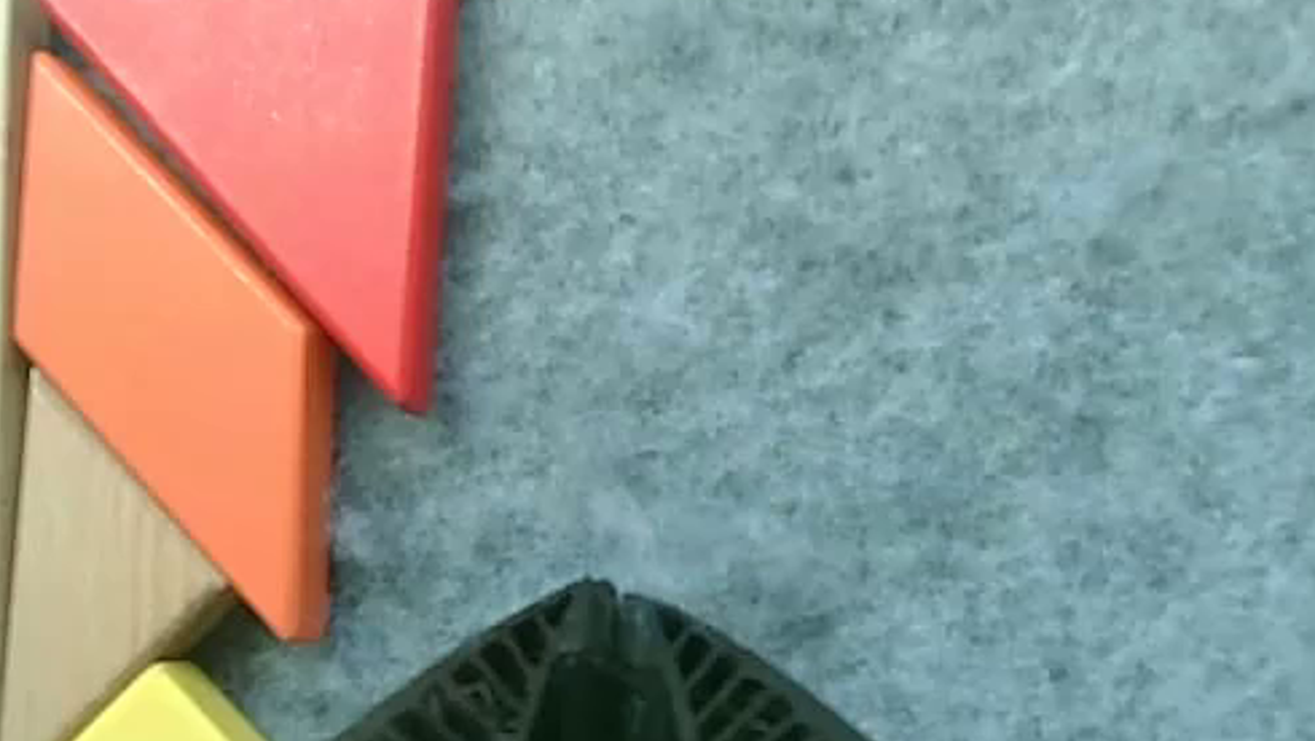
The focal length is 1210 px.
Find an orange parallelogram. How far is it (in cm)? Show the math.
Location: (183, 339)
Opposite edges: (91, 422), (263, 268)
Apparent span = sqrt((263 - 91)^2 + (422 - 268)^2) = 231 px
True span: about 2.5 cm
Distance from the camera = focal length * true span / apparent span = 1210 * 2.5 / 231 = 13.1 cm
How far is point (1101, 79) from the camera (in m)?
0.145
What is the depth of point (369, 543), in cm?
14.0
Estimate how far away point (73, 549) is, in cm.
13.3
